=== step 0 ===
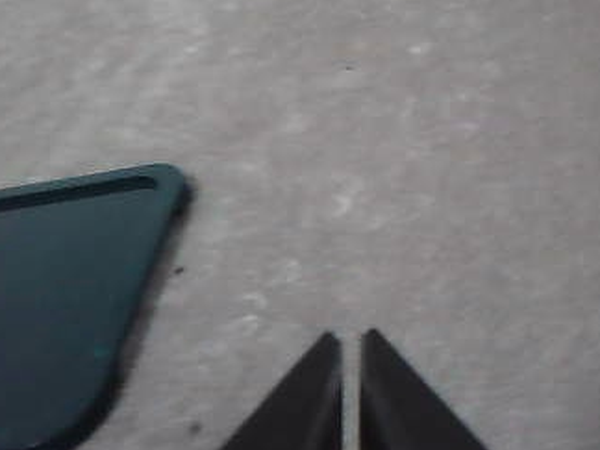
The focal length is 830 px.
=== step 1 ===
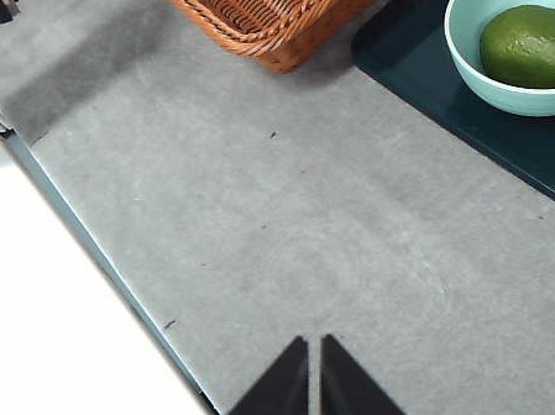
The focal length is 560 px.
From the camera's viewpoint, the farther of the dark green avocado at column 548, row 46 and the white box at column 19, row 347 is the white box.
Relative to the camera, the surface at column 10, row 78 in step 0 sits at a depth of 561 millimetres.
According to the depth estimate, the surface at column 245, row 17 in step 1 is 485 millimetres from the camera.
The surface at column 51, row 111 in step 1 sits 511 millimetres from the camera.
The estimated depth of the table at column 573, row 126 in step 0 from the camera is 350 millimetres.
